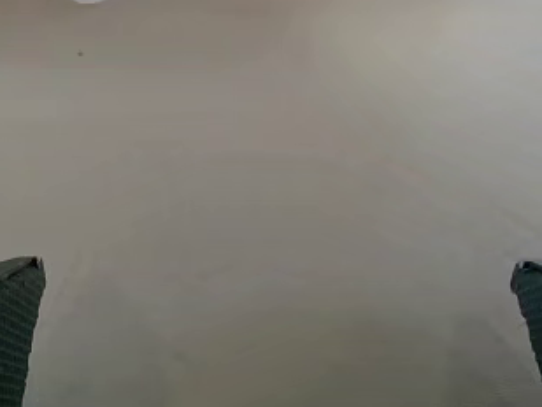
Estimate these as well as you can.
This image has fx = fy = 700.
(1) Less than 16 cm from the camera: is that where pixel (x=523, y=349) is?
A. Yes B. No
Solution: A.
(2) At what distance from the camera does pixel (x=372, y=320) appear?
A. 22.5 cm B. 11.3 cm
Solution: B.
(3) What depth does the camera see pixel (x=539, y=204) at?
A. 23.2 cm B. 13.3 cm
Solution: B.
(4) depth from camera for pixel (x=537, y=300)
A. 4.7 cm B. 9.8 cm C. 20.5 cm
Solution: B.
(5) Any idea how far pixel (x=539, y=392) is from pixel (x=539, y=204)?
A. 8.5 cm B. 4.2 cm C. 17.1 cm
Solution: B.
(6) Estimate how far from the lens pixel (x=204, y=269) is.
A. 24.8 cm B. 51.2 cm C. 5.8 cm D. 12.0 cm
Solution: D.
